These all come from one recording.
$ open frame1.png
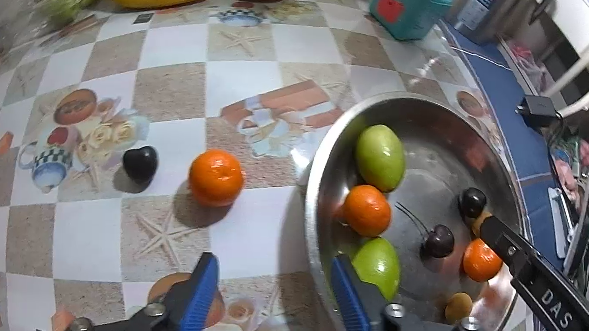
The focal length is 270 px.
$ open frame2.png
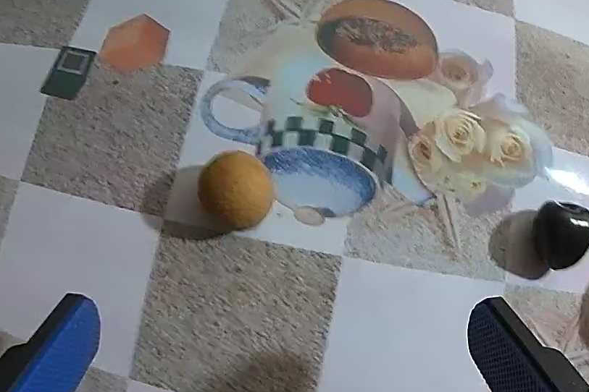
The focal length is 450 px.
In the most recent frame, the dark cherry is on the right.
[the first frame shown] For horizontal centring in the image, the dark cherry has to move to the right.
